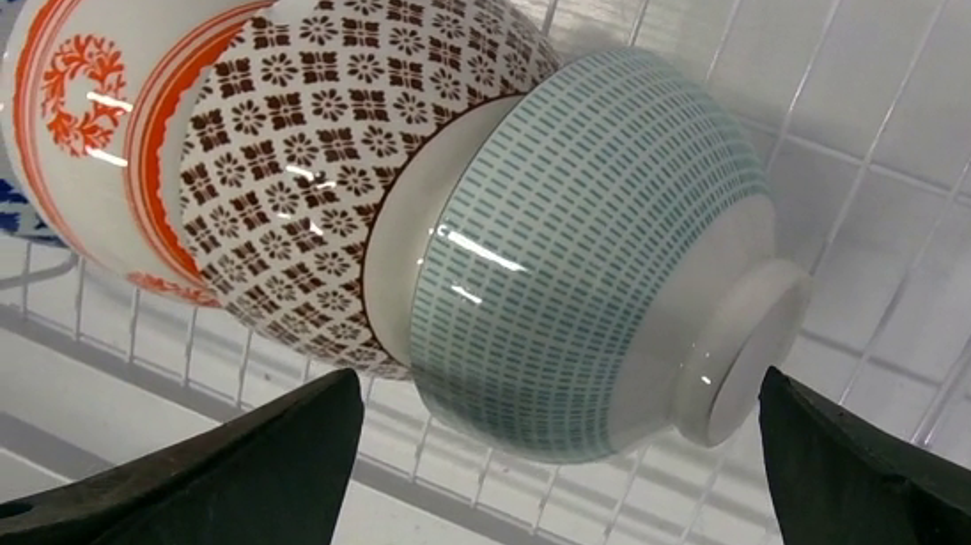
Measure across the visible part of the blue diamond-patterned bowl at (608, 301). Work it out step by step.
Physical span ≈ 9.2 cm
Edges: (512, 451), (718, 106)
Span in pixels = √((718 − 512)² + (451 − 106)²) = 402 px
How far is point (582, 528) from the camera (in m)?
0.32
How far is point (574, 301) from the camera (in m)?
0.14
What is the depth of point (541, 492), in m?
0.32
